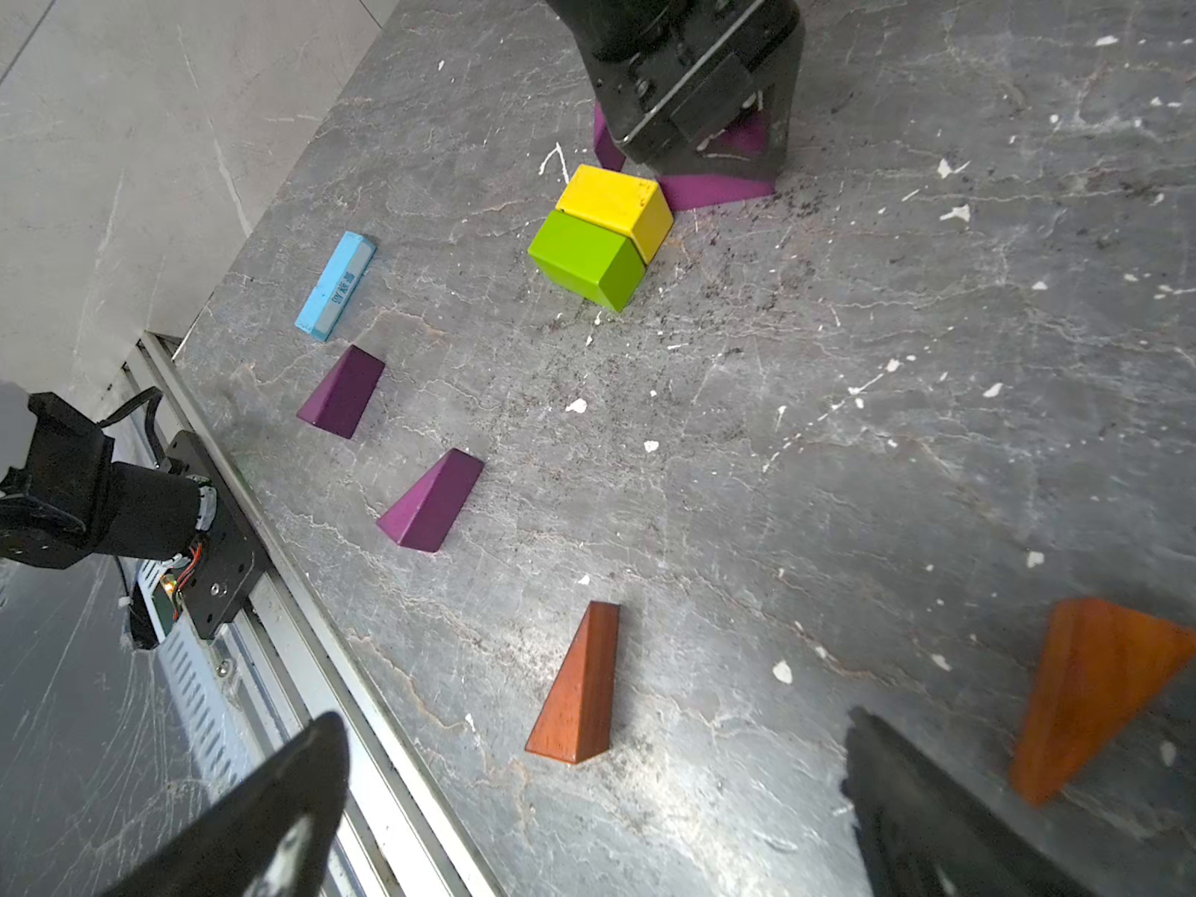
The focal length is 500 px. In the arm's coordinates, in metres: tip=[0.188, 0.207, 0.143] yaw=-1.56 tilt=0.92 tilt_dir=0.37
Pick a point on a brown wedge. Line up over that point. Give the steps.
Brown wedge: pixel (578, 683)
Spot straight below the gripper: (743, 696)
Gap right in the picture ≈ -0.062 m
Gap up in the picture ≈ 0.005 m
Picture right, in the arm's axes = (cos(yaw), sin(yaw)) = (cos(-1.56), sin(-1.56)) = (0.011, -1.000)
Picture up, in the arm's axes = (-sin(yaw), cos(yaw)) = (1.000, 0.011)
Move = gap right × picture right + gap up × picture up = -0.062 × (0.011, -1.000) + 0.005 × (1.000, 0.011) = (0.004, 0.062) m
Target = tip + move = (0.188, 0.207) + (0.004, 0.062) = (0.192, 0.269) m
Length of the move = √(0.004² + 0.062²) = 0.062 m
Already lined up (within 0.02 m)? 0.062 ≥ 0.02, so no
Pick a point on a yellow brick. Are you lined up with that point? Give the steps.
Yellow brick: pixel (617, 206)
Spot straight below the gripper: (743, 696)
Gap right in the picture ≈ -0.042 m
Gap up in the picture ≈ 0.228 m
Picture right, in the arm's axes = (cos(yaw), sin(yaw)) = (cos(-1.56), sin(-1.56)) = (0.011, -1.000)
Picture up, in the arm's axes = (-sin(yaw), cos(yaw)) = (1.000, 0.011)
Move = gap right × picture right + gap up × picture up = -0.042 × (0.011, -1.000) + 0.228 × (1.000, 0.011) = (0.228, 0.045) m
Target = tip + move = (0.188, 0.207) + (0.228, 0.045) = (0.416, 0.252) m
Length of the move = √(0.228² + 0.045²) = 0.232 m
Lined up (within 0.02 m)? 0.232 ≥ 0.02, so no
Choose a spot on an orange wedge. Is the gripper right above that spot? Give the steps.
Orange wedge: pixel (1096, 691)
Spot straight below the gripper: (743, 696)
Gap right in the picture ≈ 0.105 m
Gap up in the picture ≈ 0.007 m
Picture right, in the arm's axes = (cos(yaw), sin(yaw)) = (cos(-1.56), sin(-1.56)) = (0.011, -1.000)
Picture up, in the arm's axes = (-sin(yaw), cos(yaw)) = (1.000, 0.011)
Move = gap right × picture right + gap up × picture up = 0.105 × (0.011, -1.000) + 0.007 × (1.000, 0.011) = (0.008, -0.105) m
Target = tip + move = (0.188, 0.207) + (0.008, -0.105) = (0.196, 0.102) m
Length of the move = √(0.008² + (-0.105)²) = 0.105 m
Lined up (within 0.02 m)? 0.105 ≥ 0.02, so no
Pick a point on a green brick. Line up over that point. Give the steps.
Green brick: pixel (586, 259)
Spot straight below the gripper: (743, 696)
Gap right in the picture ≈ -0.060 m
Gap up in the picture ≈ 0.202 m
Picture right, in the arm's axes = (cos(yaw), sin(yaw)) = (cos(-1.56), sin(-1.56)) = (0.011, -1.000)
Picture up, in the arm's axes = (-sin(yaw), cos(yaw)) = (1.000, 0.011)
Move = gap right × picture right + gap up × picture up = -0.060 × (0.011, -1.000) + 0.202 × (1.000, 0.011) = (0.201, 0.062) m
Target = tip + move = (0.188, 0.207) + (0.201, 0.062) = (0.389, 0.269) m
Length of the move = √(0.201² + 0.062²) = 0.210 m
Already lined up (within 0.02 m)? 0.210 ≥ 0.02, so no
